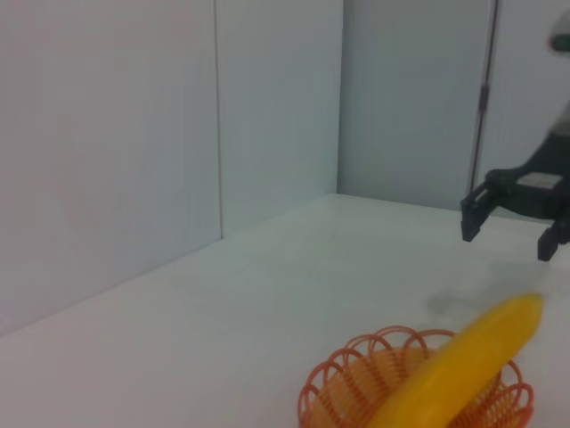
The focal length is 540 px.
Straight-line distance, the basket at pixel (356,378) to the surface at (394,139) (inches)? 28.7 inches
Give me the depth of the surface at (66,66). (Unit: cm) 54.4 centimetres
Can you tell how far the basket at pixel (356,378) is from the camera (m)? 0.403 metres
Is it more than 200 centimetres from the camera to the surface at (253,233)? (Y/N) N
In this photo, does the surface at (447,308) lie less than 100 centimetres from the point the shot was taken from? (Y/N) Y
